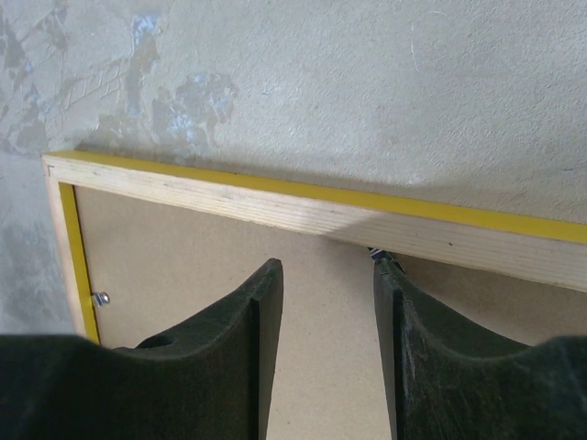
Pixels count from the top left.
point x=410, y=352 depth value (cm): 8.0
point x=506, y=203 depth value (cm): 12.9
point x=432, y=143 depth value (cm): 13.8
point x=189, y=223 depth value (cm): 21.0
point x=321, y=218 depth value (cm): 15.1
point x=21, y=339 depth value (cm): 3.7
